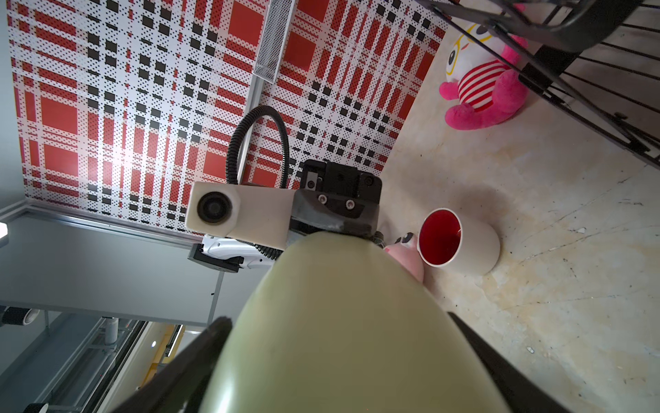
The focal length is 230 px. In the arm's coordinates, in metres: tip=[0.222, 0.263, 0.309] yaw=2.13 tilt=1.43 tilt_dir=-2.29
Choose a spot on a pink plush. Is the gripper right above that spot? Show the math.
Pink plush: pixel (402, 250)
Spot straight below the gripper: (333, 335)
Offset right in the picture ≈ -0.179 m (as if seen from straight overhead; perspective puts the point's pixel right of the landing spot)
Offset up in the picture ≈ 0.218 m
Picture right, in the arm's axes = (cos(yaw), sin(yaw)) = (cos(2.13), sin(2.13)) = (-0.531, 0.848)
Picture up, in the arm's axes = (-sin(yaw), cos(yaw)) = (-0.848, -0.531)
Move = offset right × picture right + offset up × picture up = -0.179 × (-0.531, 0.848) + 0.218 × (-0.848, -0.531) = (-0.090, -0.268) m
Target = tip + move = (0.222, 0.263) + (-0.090, -0.268) = (0.132, -0.005) m
Length of the move = √((-0.090)² + (-0.268)²) = 0.283 m
Lined up (within 0.02 m)? 0.283 ≥ 0.02, so no
